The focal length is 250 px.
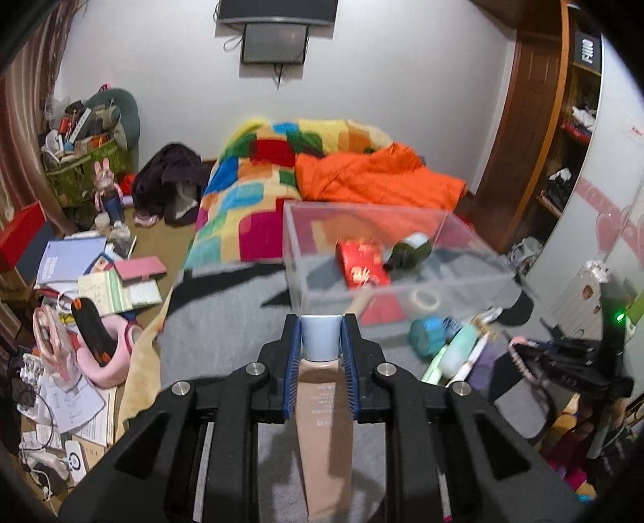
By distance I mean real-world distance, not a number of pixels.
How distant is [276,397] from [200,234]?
57.6 centimetres

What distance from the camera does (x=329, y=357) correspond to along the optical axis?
0.369 feet

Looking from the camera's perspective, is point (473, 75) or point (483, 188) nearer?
point (473, 75)

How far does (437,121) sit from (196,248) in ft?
6.841

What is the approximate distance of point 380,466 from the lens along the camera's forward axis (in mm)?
133

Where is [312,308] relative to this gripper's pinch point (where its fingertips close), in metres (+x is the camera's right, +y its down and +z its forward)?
(-0.006, 0.001, 0.052)

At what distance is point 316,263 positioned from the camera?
329 millimetres

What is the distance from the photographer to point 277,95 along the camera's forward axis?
1373 millimetres

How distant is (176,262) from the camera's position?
65.5 cm

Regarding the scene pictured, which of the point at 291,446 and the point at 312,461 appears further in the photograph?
the point at 291,446

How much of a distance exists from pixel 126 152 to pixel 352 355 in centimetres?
183.0

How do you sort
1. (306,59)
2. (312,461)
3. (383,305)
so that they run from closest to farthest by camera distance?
(312,461), (383,305), (306,59)

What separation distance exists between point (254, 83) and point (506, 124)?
2212 mm

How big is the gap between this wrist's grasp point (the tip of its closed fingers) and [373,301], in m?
0.078

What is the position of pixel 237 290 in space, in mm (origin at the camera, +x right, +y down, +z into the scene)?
(-96, 35, 269)

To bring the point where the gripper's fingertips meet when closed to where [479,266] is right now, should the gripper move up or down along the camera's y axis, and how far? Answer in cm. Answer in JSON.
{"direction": "up", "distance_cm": 2.6}

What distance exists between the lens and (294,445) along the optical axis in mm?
145

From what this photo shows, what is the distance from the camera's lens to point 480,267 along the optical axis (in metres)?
0.290

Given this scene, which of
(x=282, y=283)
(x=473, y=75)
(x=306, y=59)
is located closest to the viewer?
(x=282, y=283)

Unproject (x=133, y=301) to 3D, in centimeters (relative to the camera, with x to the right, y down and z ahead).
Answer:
(-47.1, 10.5, 48.1)

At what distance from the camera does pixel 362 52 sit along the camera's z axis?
4.079 feet

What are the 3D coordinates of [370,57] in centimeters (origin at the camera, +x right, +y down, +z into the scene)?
(33.9, -141.3, 127.2)

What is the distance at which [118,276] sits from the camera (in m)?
0.486

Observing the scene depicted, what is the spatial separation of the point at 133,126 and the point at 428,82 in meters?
2.164

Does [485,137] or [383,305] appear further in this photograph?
[485,137]

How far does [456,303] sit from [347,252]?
0.487 feet

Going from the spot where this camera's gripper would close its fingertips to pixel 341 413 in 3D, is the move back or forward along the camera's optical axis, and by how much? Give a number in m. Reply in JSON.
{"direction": "back", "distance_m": 0.035}
